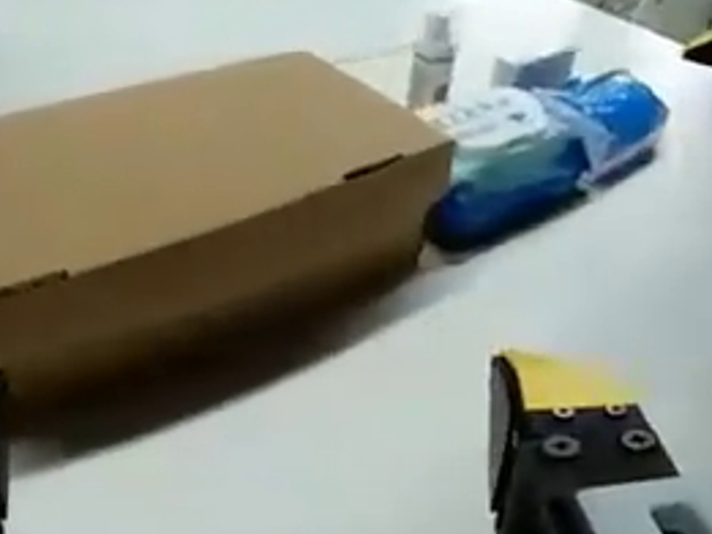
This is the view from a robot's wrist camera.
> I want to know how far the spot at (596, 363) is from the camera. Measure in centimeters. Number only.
32.5
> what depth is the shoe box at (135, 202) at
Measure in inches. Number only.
9.6
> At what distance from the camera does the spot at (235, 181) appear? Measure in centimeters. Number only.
26.7
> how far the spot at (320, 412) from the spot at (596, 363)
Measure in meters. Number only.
0.165
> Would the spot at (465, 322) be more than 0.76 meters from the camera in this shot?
No.
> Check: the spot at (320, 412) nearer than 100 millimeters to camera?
No.
